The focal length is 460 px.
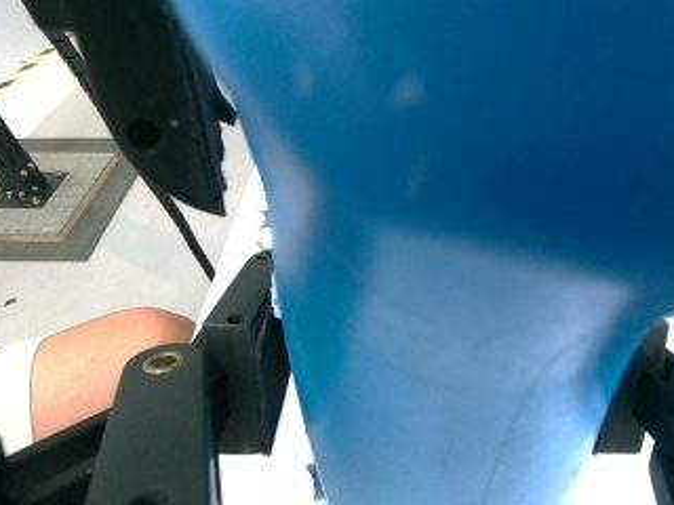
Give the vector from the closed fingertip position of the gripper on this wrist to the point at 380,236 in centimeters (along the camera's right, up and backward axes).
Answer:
(-1.2, 0.8, 6.8)

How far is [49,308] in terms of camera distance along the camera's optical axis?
1.08 metres

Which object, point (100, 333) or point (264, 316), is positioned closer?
point (264, 316)

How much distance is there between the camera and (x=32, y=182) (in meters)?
1.32

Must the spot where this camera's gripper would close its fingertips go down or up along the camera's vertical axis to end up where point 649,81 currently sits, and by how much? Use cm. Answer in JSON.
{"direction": "up", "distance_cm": 2.2}

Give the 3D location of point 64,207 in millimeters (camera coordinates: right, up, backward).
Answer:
(-750, 126, -1311)

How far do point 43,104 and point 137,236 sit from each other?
0.91 m

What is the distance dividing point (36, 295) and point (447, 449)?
1266 millimetres

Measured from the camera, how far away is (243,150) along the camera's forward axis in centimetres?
143.7

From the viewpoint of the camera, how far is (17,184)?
1.29 metres

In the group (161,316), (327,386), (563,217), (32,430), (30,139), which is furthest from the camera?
(30,139)

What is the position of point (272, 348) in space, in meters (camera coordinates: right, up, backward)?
(-0.011, -0.017, -0.080)

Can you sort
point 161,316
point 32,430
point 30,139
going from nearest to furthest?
point 32,430
point 161,316
point 30,139

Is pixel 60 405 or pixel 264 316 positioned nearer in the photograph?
pixel 264 316

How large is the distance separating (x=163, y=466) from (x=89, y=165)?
1607mm

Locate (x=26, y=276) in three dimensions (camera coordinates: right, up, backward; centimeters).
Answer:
(-74.6, -5.8, -115.0)

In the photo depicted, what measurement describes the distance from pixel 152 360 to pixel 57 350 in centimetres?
34.8

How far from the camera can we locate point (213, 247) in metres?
1.16

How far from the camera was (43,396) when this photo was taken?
13.44 inches

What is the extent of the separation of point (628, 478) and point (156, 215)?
4.065 ft

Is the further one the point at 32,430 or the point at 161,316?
the point at 161,316

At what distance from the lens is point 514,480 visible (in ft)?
0.23

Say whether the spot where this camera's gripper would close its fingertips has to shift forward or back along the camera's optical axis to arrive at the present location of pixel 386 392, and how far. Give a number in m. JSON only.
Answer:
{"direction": "back", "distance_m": 0.053}

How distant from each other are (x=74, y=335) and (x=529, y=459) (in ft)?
1.28

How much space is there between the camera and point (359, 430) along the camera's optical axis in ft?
0.22

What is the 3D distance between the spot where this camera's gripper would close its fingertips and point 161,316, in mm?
342

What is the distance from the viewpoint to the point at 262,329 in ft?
0.26
